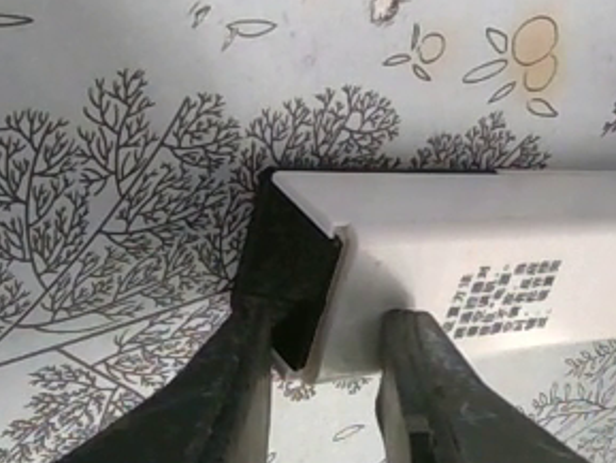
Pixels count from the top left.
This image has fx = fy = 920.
What's the distance from my viewpoint to point (333, 144) in m? Round it. Digits only.
=> 0.16
What is the depth value of point (263, 276) in m? Round it. Digits only.
=> 0.15
Distance from camera: which is greater, point (608, 48) or point (252, 293)?
=> point (608, 48)
How far would I have to move to get from point (94, 361) to point (542, 365) in a straight line in m? Round it. Digits only.
=> 0.12
